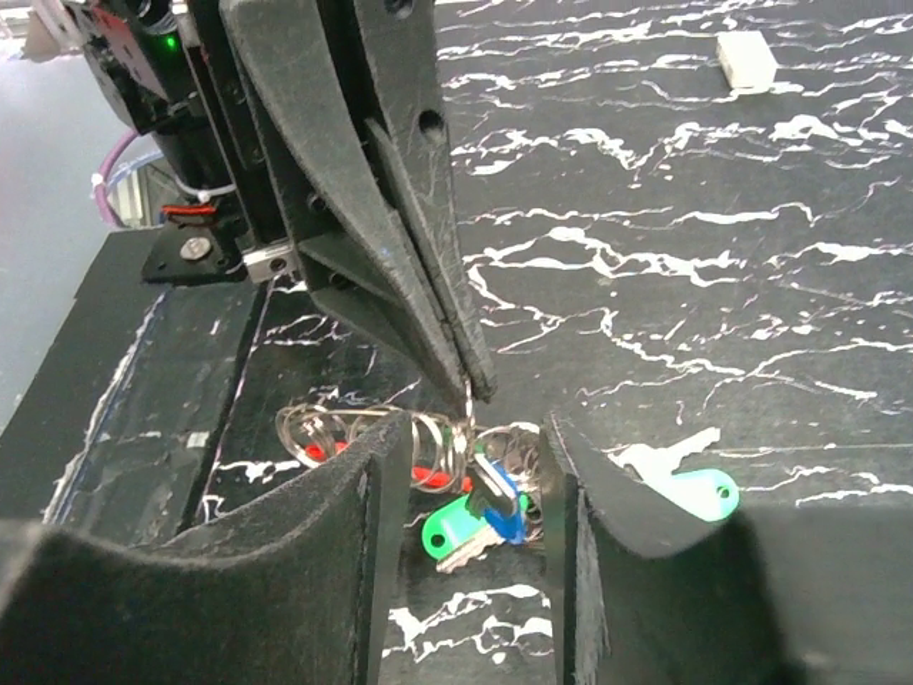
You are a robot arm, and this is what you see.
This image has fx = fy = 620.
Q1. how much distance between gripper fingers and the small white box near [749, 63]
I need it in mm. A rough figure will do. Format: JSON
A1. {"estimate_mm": 441}

